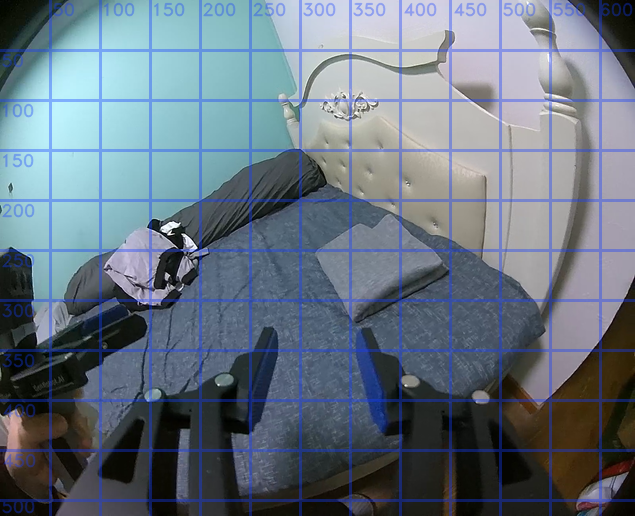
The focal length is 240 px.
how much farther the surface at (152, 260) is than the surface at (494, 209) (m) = 0.466
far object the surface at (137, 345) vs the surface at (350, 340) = surface at (137, 345)
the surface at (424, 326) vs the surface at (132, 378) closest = surface at (424, 326)
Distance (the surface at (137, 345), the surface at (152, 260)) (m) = 0.372
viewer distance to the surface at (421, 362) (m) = 0.366
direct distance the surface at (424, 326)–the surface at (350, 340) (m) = 0.147
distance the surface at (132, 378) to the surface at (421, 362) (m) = 0.805
